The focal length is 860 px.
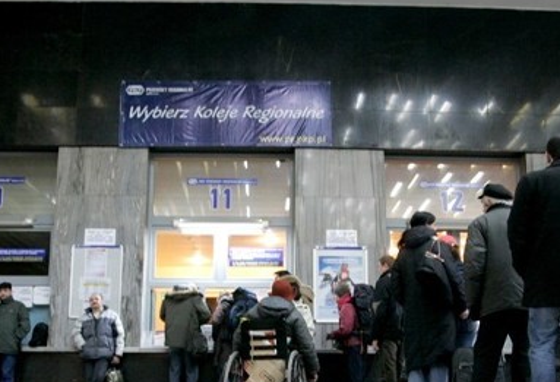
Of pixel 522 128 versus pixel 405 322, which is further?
pixel 522 128

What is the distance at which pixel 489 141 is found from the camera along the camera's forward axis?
11768mm

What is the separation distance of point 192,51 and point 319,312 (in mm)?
4100

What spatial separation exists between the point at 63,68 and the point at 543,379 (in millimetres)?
8823

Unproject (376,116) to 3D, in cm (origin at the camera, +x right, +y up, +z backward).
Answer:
(133, 103, -1184)

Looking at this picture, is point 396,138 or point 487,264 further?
point 396,138

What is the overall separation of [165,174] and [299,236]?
2.12 metres

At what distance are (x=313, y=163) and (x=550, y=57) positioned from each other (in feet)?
12.3

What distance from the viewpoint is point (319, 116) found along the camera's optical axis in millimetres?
11812

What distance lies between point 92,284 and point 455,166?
5175mm

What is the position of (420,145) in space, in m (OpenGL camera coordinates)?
(1.92, 0.62, -11.72)

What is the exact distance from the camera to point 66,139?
38.9ft

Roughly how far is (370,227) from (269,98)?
7.52 ft

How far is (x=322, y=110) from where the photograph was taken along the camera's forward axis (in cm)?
1183

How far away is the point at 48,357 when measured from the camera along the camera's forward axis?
11.1m

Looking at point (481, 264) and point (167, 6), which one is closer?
point (481, 264)

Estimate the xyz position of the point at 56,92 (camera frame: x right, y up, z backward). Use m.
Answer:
(-3.05, 1.33, -12.07)

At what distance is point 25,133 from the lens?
12.0 m

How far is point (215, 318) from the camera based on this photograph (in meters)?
10.1

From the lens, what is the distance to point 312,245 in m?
11.3

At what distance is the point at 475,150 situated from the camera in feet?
38.5
